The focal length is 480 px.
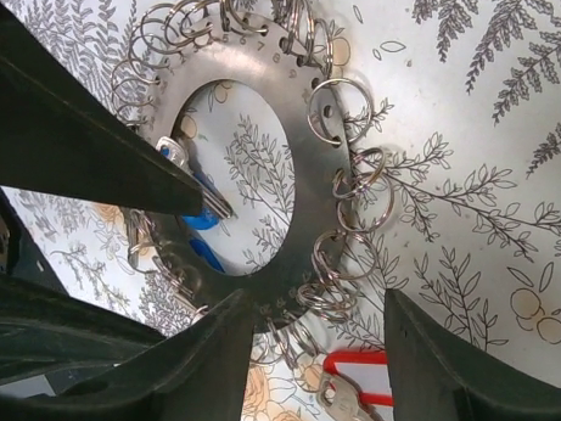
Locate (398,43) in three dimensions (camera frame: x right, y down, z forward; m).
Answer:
(0.038, -0.054, 0.155)

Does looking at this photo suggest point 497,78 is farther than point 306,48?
No

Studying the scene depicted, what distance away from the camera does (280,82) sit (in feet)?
0.623

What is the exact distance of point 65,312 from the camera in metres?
0.121

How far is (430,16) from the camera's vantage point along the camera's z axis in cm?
14.6

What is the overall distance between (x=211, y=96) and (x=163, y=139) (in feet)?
0.115

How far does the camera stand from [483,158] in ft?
0.461

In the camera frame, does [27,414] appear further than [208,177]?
No

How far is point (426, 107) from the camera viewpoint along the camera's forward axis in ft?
0.496

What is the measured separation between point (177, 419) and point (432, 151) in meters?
0.115

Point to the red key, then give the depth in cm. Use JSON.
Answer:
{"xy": [358, 370], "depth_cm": 18.5}

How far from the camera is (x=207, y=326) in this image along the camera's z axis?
4.26 inches

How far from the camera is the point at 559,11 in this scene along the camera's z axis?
0.398 feet

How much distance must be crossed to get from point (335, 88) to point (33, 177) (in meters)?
0.108

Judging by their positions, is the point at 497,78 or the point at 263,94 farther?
the point at 263,94

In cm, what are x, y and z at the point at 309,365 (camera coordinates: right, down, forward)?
(1.3, 6.8, 20.6)

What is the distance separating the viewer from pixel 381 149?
16.3 cm

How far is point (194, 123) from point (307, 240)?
0.088 metres
